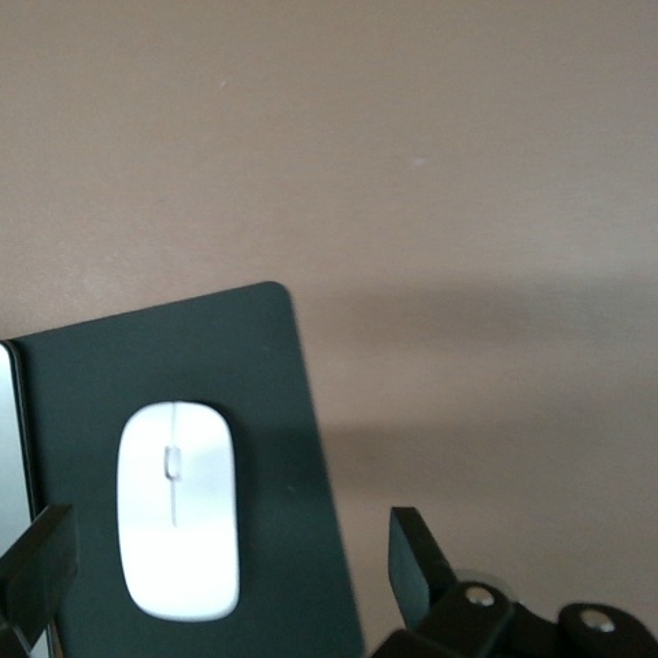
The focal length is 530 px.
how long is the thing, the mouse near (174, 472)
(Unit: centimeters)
Roughly 11.3cm.
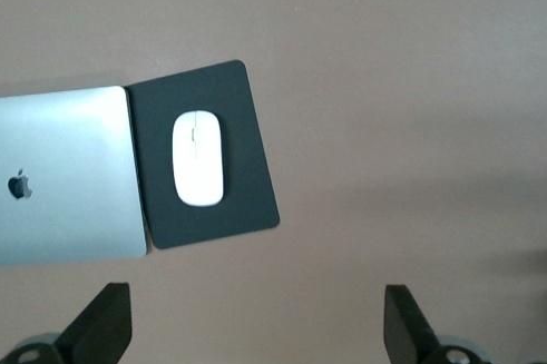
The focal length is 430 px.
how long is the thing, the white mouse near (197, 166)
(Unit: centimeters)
Roughly 11.2cm.
